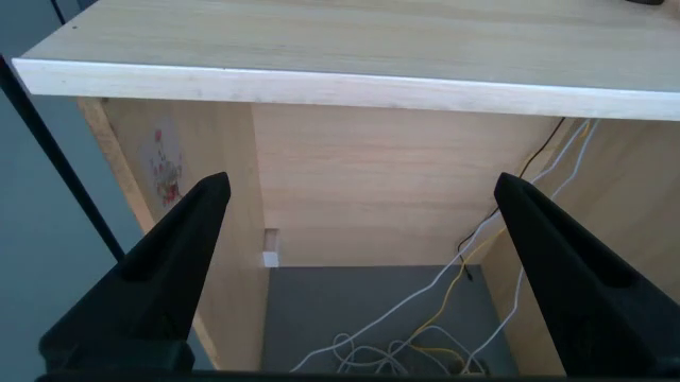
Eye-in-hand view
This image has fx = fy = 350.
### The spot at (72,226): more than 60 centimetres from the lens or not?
yep

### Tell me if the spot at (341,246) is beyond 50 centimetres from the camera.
yep

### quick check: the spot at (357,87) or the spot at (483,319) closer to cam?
The spot at (357,87) is closest.

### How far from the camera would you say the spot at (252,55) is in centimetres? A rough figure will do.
Roughly 19 centimetres.

